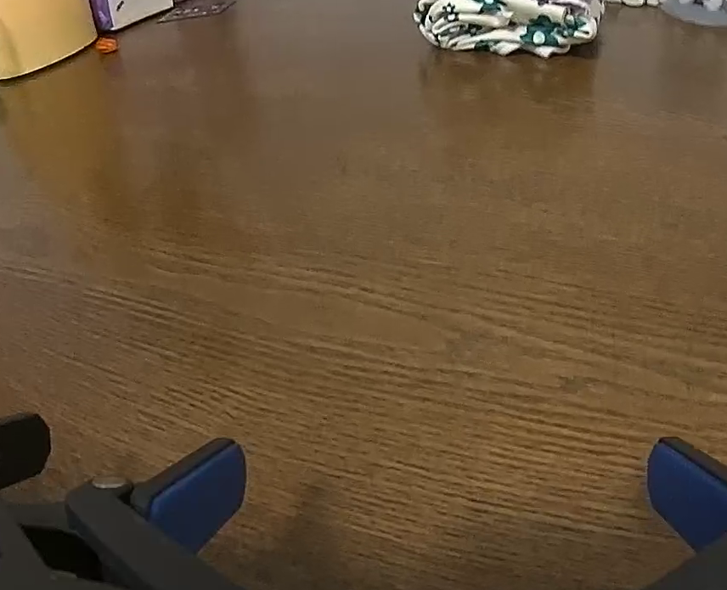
Q: What's the depth of pixel (408, 330) in this frame? Reply in plain English.
A: 25.3 centimeters from the camera.
Q: What's the depth of pixel (444, 536) in this frame? Reply in plain English.
A: 18.3 centimeters from the camera.
Q: What's the depth of pixel (278, 213) in this frame? Reply in plain English.
A: 33.1 centimeters from the camera.
